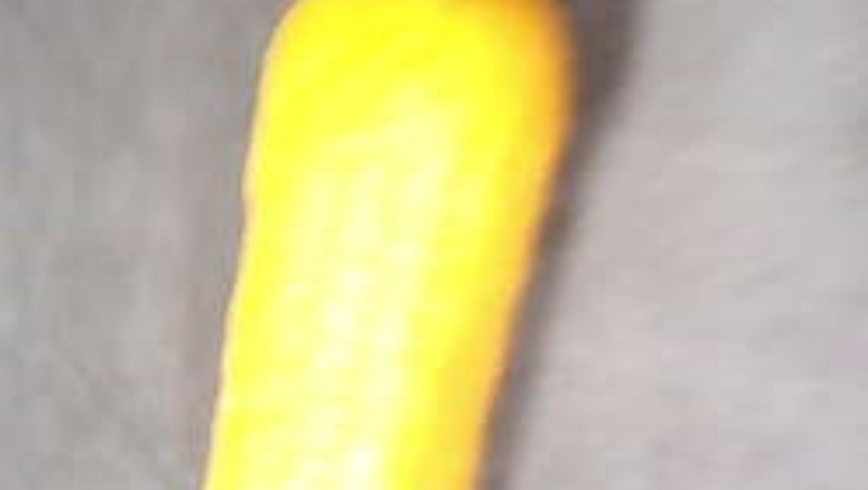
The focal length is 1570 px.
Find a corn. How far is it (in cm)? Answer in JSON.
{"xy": [379, 351], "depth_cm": 22.9}
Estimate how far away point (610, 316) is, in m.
0.257
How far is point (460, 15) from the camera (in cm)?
21.8
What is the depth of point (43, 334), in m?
0.290
